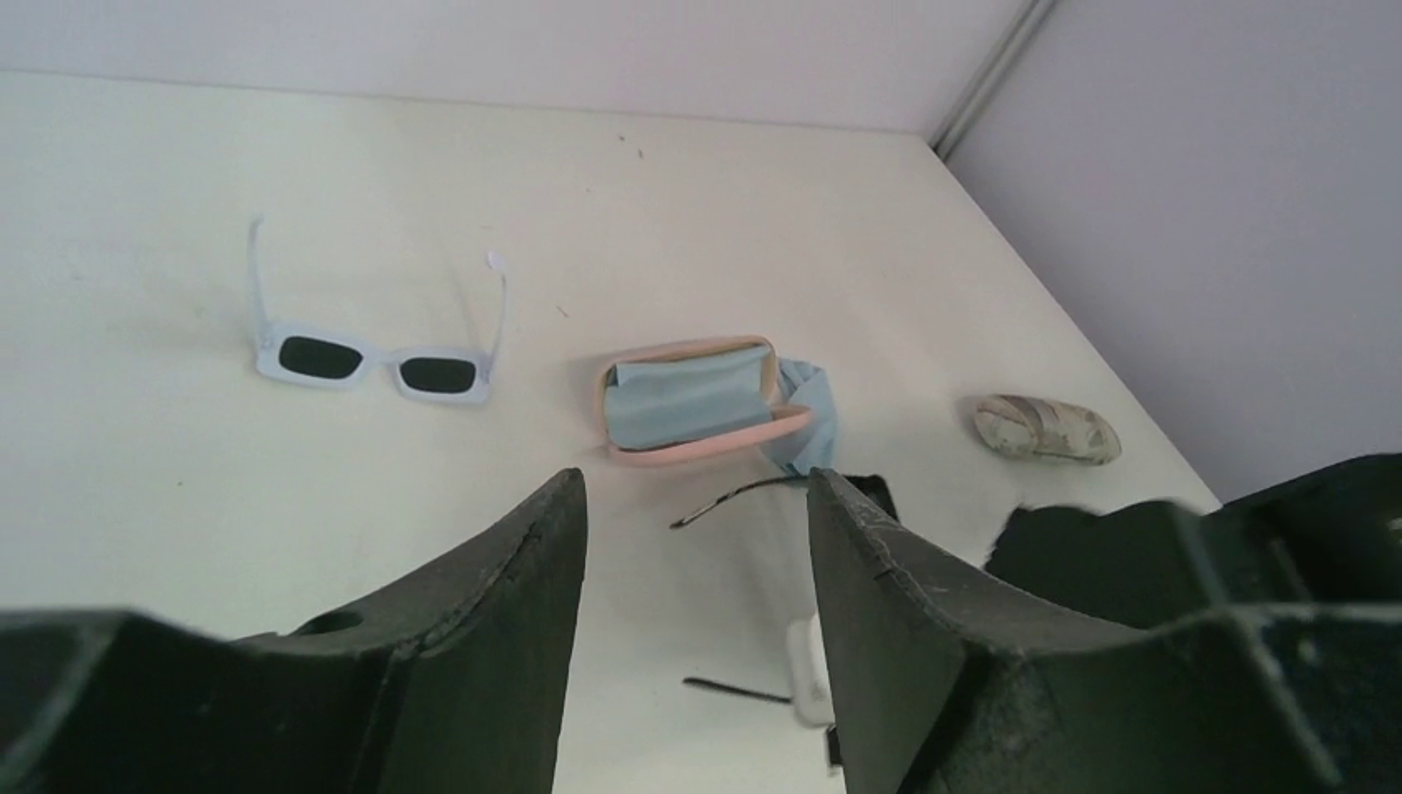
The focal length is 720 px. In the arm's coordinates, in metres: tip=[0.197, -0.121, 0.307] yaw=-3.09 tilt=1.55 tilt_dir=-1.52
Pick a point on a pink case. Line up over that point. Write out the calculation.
Pink case: at (791, 414)
Going straight down, the gripper lands at: (513, 772)
Offset right in the image ~ 0.168 m
Offset up in the image ~ 0.258 m
Image right, in the arm's axes = (cos(yaw), sin(yaw)) = (cos(-3.09), sin(-3.09)) = (-0.999, -0.052)
Image up, in the arm's axes = (-sin(yaw), cos(yaw)) = (0.052, -0.999)
Move = offset right * image right + offset up * image up = 0.168 * (-0.999, -0.052) + 0.258 * (0.052, -0.999) = (-0.154, -0.266) m
Goal = tip + move = (0.197, -0.121) + (-0.154, -0.266) = (0.043, -0.387) m
Distance to move = sqrt((-0.154)**2 + (-0.266)**2) = 0.307 m
Lined up before the move (within 0.02 m)? 0.307 >= 0.02, so no
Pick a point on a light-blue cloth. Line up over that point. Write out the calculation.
Light-blue cloth: at (673, 401)
Going straight down, the gripper lands at: (513, 772)
Offset right in the image ~ 0.077 m
Offset up in the image ~ 0.256 m
Image right, in the arm's axes = (cos(yaw), sin(yaw)) = (cos(-3.09), sin(-3.09)) = (-0.999, -0.052)
Image up, in the arm's axes = (-sin(yaw), cos(yaw)) = (0.052, -0.999)
Move = offset right * image right + offset up * image up = 0.077 * (-0.999, -0.052) + 0.256 * (0.052, -0.999) = (-0.064, -0.260) m
Goal = tip + move = (0.197, -0.121) + (-0.064, -0.260) = (0.133, -0.381) m
Distance to move = sqrt((-0.064)**2 + (-0.260)**2) = 0.268 m
Lined up before the move (within 0.02 m)? 0.268 >= 0.02, so no
